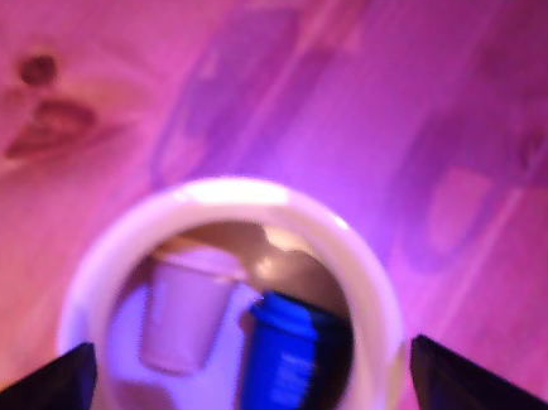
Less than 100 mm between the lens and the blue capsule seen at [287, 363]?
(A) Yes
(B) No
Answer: B
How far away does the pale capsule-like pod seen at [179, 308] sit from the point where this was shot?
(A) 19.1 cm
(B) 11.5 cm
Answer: A
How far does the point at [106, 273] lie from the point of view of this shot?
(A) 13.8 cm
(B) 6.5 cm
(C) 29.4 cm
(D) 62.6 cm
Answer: A
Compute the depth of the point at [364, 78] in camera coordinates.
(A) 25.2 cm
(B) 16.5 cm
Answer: A
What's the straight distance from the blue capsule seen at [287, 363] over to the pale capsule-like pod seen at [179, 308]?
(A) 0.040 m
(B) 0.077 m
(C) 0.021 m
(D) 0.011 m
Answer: A
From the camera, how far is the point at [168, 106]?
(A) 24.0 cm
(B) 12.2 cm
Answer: A
